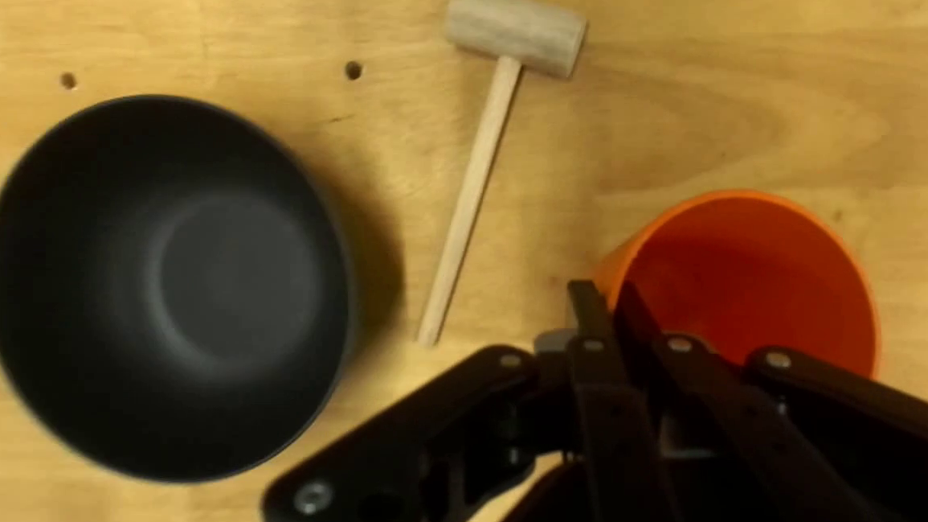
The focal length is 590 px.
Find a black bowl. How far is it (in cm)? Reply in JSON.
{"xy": [169, 276], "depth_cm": 32.2}
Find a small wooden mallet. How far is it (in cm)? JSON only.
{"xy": [500, 25], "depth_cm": 27.3}
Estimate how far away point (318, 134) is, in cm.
31.3
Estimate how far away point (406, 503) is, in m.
0.085
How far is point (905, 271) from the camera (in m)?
0.291
